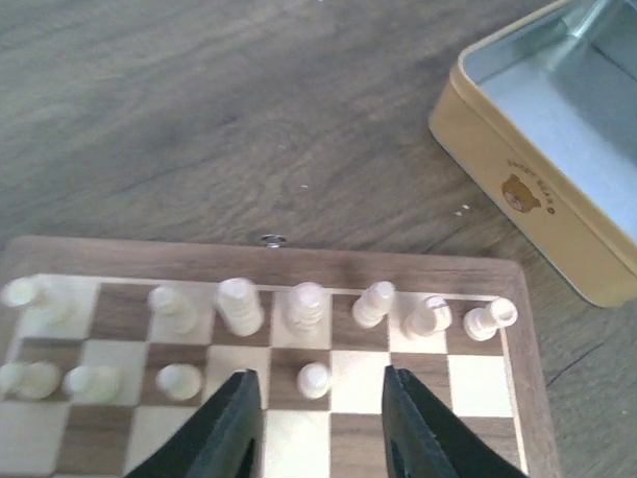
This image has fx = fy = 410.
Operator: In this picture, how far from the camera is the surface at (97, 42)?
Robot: 12.5in
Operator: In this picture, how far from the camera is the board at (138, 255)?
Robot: 8.8in
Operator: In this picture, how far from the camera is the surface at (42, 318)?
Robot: 7.9in
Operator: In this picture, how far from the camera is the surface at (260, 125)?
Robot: 11.6in
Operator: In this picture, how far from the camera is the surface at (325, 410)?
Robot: 7.7in
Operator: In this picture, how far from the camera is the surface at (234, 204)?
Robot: 10.5in
